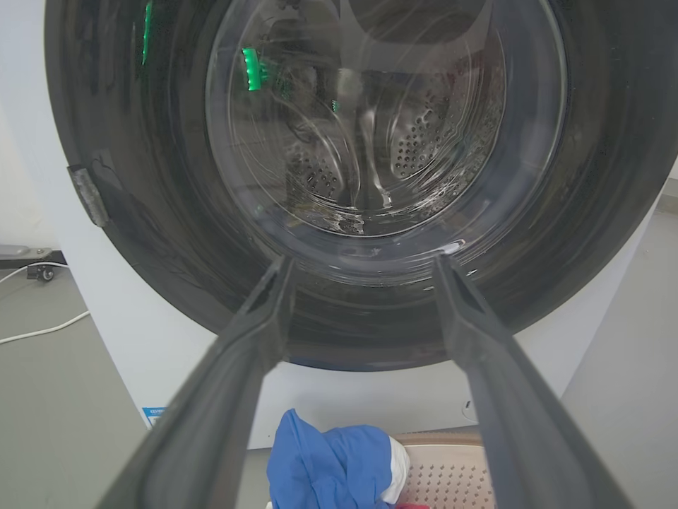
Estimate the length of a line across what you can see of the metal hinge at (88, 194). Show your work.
Actual span ≈ 4.9 cm
Endpoints: (75, 165), (104, 228)
Apparent span = sqrt((104 - 75)^2 + (228 - 165)^2) = 69 px
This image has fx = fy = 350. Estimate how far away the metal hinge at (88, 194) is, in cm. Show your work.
Distance from the camera = focal length * actual span / apparent span = 350 * 4.9 / 69 = 24.9 cm
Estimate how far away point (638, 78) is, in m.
0.266
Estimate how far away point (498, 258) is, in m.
0.359
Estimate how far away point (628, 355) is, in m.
0.723
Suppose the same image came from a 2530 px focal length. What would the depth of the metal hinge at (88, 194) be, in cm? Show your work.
Distance from the camera = focal length * actual span / apparent span = 2530 * 4.9 / 69 = 179.7 cm
